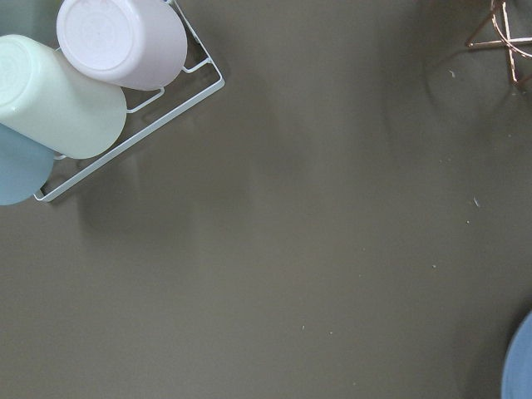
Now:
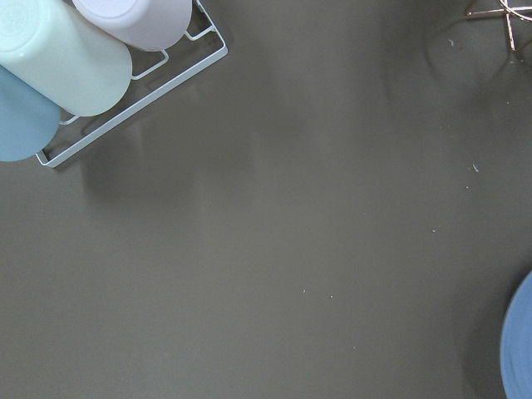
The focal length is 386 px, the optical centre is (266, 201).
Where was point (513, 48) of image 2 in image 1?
[515, 80]
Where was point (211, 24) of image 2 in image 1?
[207, 56]
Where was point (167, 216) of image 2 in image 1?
[164, 251]
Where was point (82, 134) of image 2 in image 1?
[78, 167]
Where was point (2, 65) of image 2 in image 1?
out of view
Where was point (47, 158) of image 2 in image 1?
[43, 193]
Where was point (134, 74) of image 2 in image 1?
[129, 108]
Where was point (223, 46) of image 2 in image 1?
[219, 78]
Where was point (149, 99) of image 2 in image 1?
[145, 132]
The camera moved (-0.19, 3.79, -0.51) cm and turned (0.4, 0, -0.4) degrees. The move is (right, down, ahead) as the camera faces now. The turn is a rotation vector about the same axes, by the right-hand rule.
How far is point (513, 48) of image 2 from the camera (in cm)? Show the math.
In image 1: (515, 80)
Lens distortion: small
Corrected for the turn = (515, 80) rotated by (-0.4, 0, 0.4) degrees = (515, 85)
Shift in y = 85 − 48 = 37 px
Pixels from centre = 85 − 201 = -116 px
Depth = (focal length × move down − pixels from centre × move ahead) ÷ shift = (386 × 3.79 − (-116) × (-0.51)) ÷ 37 = (1462.94 − 59.16) ÷ 37 = 1403.78 ÷ 37 = 37.9 cm
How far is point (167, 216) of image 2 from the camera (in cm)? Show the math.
In image 1: (164, 251)
Lens distortion: small
Corrected for the turn = (164, 251) rotated by (-0.4, 0, 0.4) degrees = (164, 253)
Shift in y = 253 − 216 = 37 px
Pixels from centre = 253 − 201 = 52 px
Depth = (focal length × move down − pixels from centre × move ahead) ÷ shift = (386 × 3.79 − 52 × (-0.51)) ÷ 37 = (1462.94 − (-26.52)) ÷ 37 = 1489.46 ÷ 37 = 40.3 cm
